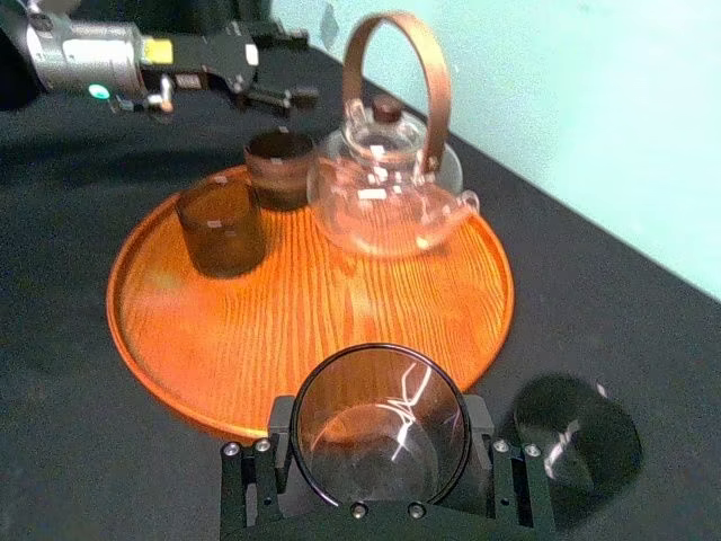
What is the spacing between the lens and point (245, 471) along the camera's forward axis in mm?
150

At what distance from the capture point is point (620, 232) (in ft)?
1.467

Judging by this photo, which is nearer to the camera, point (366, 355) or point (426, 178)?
point (366, 355)

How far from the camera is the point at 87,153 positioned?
530 millimetres

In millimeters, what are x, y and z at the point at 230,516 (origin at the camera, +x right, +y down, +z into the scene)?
(-41, 73, 135)

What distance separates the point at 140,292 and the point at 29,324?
3.22 inches

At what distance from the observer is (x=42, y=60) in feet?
1.126

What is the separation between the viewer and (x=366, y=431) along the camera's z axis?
196mm

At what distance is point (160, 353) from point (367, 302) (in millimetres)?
159

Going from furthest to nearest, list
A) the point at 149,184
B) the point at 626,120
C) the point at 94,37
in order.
the point at 149,184
the point at 626,120
the point at 94,37

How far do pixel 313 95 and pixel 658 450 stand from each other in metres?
0.372

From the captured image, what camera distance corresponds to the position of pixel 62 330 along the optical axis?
333 mm

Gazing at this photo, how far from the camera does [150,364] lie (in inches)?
12.13

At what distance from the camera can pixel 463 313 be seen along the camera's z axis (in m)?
0.355

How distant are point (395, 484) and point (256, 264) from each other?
247 mm

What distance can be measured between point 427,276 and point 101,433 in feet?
0.867

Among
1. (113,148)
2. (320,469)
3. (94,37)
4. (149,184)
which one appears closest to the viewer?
(320,469)

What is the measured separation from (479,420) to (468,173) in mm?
408

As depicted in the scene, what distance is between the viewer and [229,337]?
0.330 metres

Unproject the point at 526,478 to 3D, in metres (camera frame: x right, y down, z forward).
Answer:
(0.054, 0.067, 0.146)

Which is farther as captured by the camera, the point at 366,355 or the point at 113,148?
the point at 113,148

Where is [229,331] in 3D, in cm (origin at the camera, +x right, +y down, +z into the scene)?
(-10.1, 4.1, 33.4)

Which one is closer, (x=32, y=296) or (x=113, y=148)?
(x=32, y=296)
